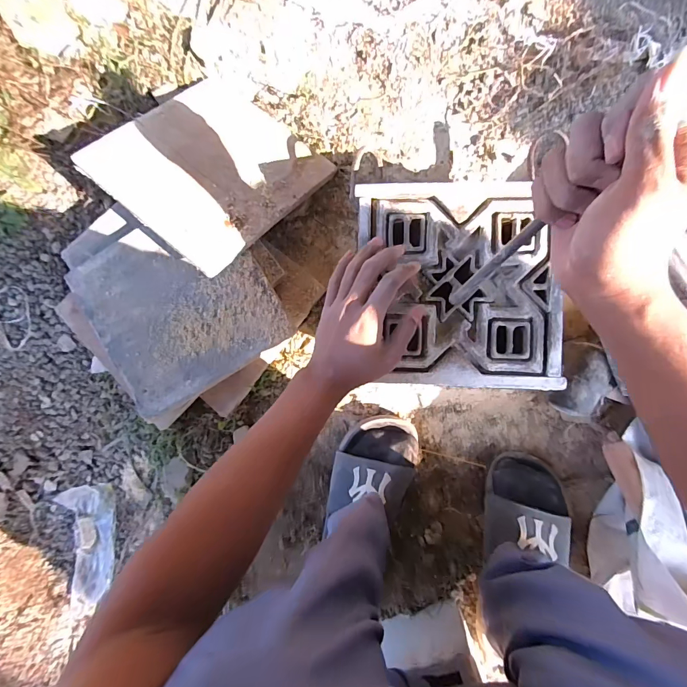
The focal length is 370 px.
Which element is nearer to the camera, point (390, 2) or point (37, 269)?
point (390, 2)

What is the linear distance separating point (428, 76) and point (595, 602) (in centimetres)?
65.0

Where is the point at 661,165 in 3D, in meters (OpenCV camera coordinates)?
(0.157, -0.088, 0.181)

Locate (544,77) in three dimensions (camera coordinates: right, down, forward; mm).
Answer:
(281, -372, 517)

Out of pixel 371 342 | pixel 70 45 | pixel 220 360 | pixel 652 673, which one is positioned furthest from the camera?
pixel 70 45

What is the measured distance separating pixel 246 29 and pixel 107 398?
24.22 inches

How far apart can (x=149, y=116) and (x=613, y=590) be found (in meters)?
0.94

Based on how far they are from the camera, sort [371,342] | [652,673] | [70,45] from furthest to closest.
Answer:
[70,45] → [371,342] → [652,673]

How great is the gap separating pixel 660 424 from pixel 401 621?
0.46m

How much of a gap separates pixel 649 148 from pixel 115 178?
0.55 m

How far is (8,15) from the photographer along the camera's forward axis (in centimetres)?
57.2

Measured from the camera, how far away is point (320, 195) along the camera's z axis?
0.57m

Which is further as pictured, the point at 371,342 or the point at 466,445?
the point at 466,445

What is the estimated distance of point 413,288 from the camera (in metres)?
0.42

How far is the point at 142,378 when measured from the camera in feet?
1.73

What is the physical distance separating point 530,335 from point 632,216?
0.777 feet

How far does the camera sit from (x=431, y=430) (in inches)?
22.01

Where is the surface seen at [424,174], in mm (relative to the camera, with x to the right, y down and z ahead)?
(120, -248, 547)

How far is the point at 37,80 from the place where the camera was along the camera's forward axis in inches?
23.27

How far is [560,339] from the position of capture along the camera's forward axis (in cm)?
40.3

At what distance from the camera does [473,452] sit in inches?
21.66

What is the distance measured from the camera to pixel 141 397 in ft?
1.73

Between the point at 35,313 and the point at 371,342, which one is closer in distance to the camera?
the point at 371,342
